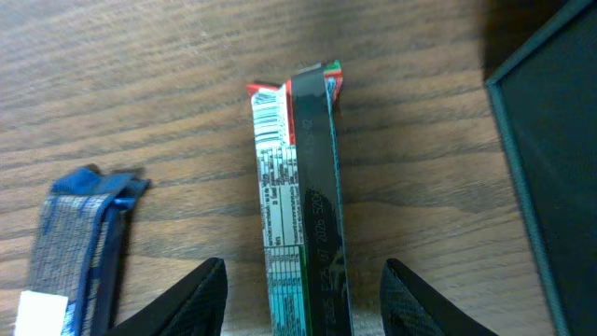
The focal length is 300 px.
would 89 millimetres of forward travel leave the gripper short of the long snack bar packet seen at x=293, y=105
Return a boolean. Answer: False
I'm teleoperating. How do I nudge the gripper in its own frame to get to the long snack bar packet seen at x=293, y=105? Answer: 2 millimetres left; 44 millimetres up; 37 millimetres forward
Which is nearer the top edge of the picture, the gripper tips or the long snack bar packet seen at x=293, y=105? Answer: The long snack bar packet seen at x=293, y=105
